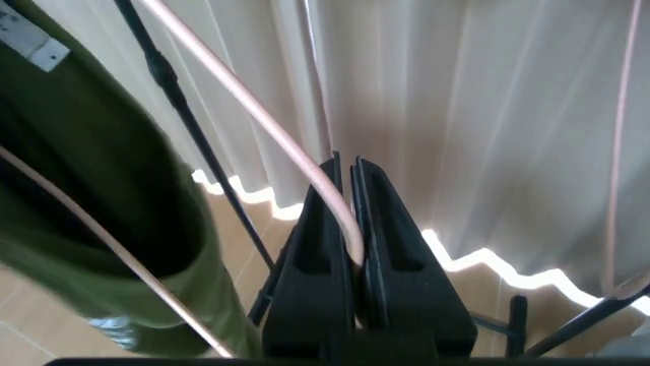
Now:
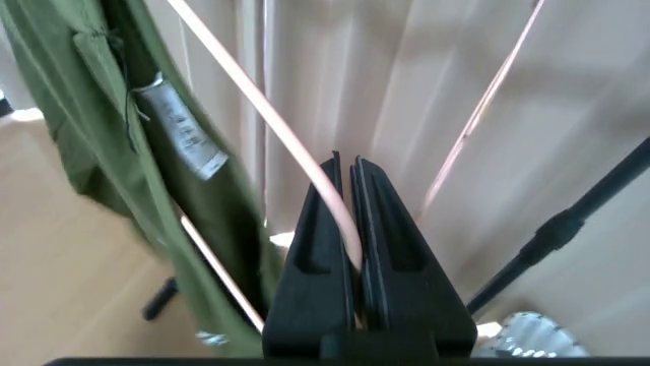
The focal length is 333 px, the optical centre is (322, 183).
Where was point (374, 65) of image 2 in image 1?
[438, 26]
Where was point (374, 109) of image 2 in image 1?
[444, 76]
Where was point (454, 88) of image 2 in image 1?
[546, 28]
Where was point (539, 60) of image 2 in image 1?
out of view
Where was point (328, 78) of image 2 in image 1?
[386, 55]
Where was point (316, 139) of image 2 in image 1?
[381, 124]
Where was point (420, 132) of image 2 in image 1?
[506, 90]
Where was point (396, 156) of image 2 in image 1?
[478, 122]
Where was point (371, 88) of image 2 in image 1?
[438, 54]
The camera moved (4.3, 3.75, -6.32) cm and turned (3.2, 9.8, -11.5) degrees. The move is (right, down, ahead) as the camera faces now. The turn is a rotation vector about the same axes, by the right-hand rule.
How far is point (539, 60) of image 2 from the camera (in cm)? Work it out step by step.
In image 1: out of view, so can't triangulate
Depth by eye: about 59.6 cm
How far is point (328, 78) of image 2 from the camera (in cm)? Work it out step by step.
In image 1: (386, 55)
Lens distortion: small
Without the rotation = (386, 55) rotated by (-3.2, -9.8, 11.5) degrees = (349, 88)
Disparity in x = 349 - 328 = 21 px
Pixels from centre = 349 - 322 = 27 px
Depth = (focal length * move right - pixels from centre * move ahead) / disparity = (333 * 4.3 - 27 * (-6.32)) / 21 = (1431.9 - (-170.64)) / 21 = 1602.54 / 21 = 76.3 cm
